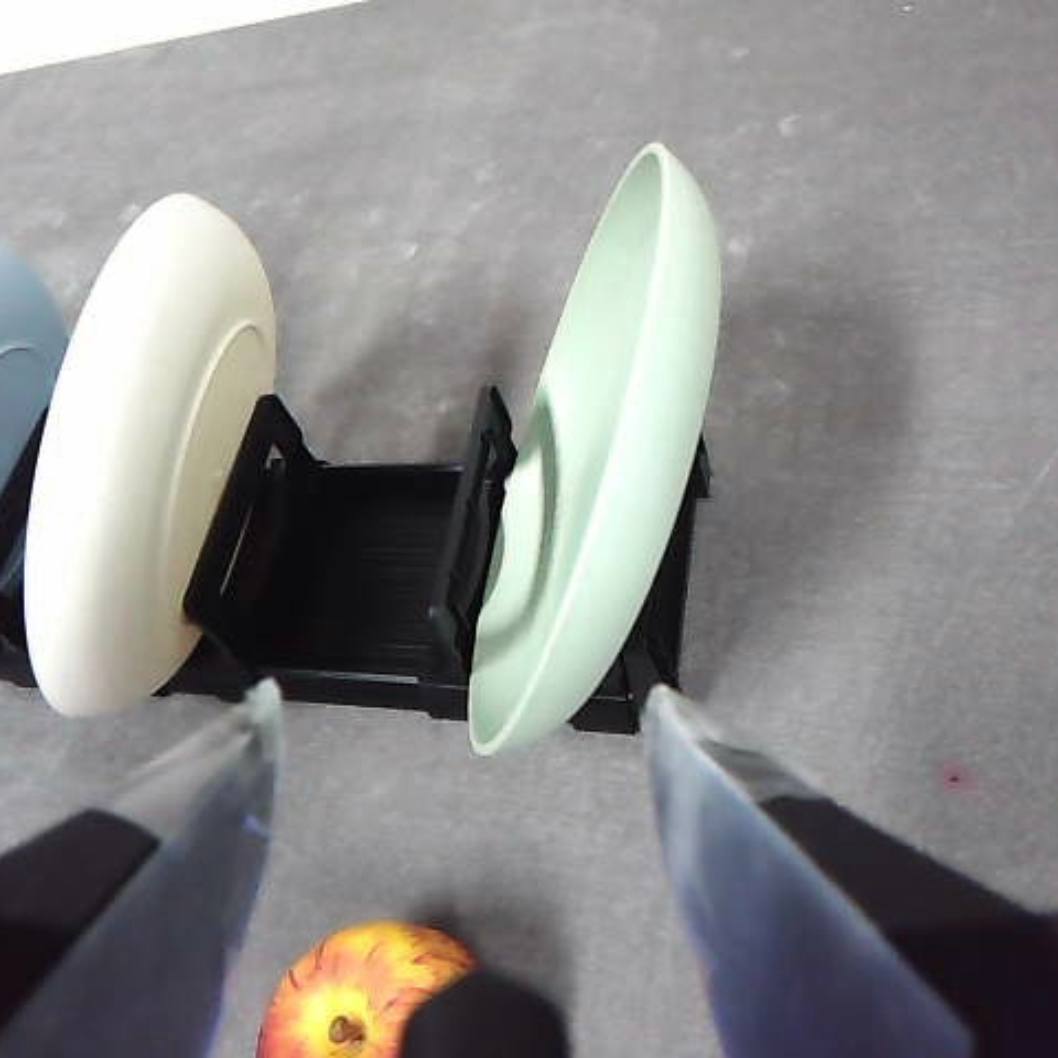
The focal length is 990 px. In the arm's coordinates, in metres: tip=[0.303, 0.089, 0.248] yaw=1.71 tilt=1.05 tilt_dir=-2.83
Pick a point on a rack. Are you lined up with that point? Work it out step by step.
Rack: pixel (364, 598)
Where the gripper would land if it went straight down: (676, 1053)
Error right in the picture ~ -0.114 m
Error up in the picture ~ 0.184 m
Picture right, in the arm's axes = (cos(yaw), sin(yaw)) = (cos(1.71), sin(1.71)) = (-0.139, 0.990)
Picture up, in the arm's axes = (-sin(yaw), cos(yaw)) = (-0.990, -0.139)
Move = error right * picture right + error up * picture up = -0.114 * (-0.139, 0.990) + 0.184 * (-0.990, -0.139) = (-0.166, -0.138) m
Goal = tip + move = (0.303, 0.089) + (-0.166, -0.138) = (0.137, -0.049) m
Length of the move = sqrt((-0.166)**2 + (-0.138)**2) = 0.216 m
Lined up (within 0.02 m)? 0.216 >= 0.02, so no
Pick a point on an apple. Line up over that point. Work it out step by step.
Apple: pixel (351, 995)
Where the gripper would land if it went straight down: (676, 1053)
Error right in the picture ~ -0.086 m
Error up in the picture ~ 0.008 m
Picture right, in the arm's axes = (cos(yaw), sin(yaw)) = (cos(1.71), sin(1.71)) = (-0.139, 0.990)
Picture up, in the arm's axes = (-sin(yaw), cos(yaw)) = (-0.990, -0.139)
Move = error right * picture right + error up * picture up = -0.086 * (-0.139, 0.990) + 0.008 * (-0.990, -0.139) = (0.004, -0.086) m
Goal = tip + move = (0.303, 0.089) + (0.004, -0.086) = (0.307, 0.003) m
Length of the move = sqrt(0.004**2 + (-0.086)**2) = 0.086 m
Lined up already (within 0.02 m)? 0.086 >= 0.02, so no
